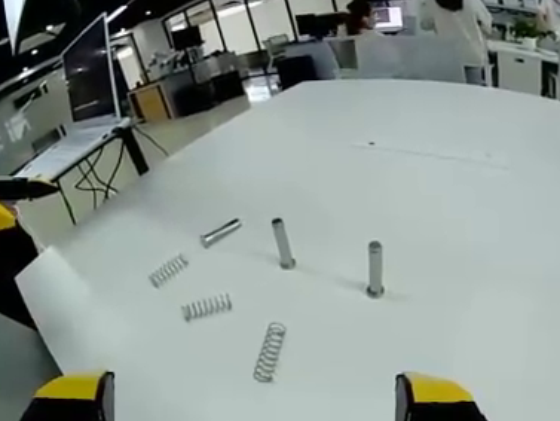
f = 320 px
Would you say the spot at (x=95, y=252) is behind the spot at (x=511, y=210), depth-wise, from the camera's view?
Yes.

How much distance separates the camera from the spot at (x=435, y=142)?
About 20.8 in.

The spot at (x=201, y=152) further away than the spot at (x=404, y=192)?
Yes.

Check whether the distance from the camera to the spot at (x=379, y=316) exceeds 19 in.
No.

What is the direct line distance between the spot at (x=511, y=210) and the spot at (x=435, y=142)?
About 9.2 in.

I'd like the distance from the camera to the spot at (x=315, y=357).
About 9.3 in.

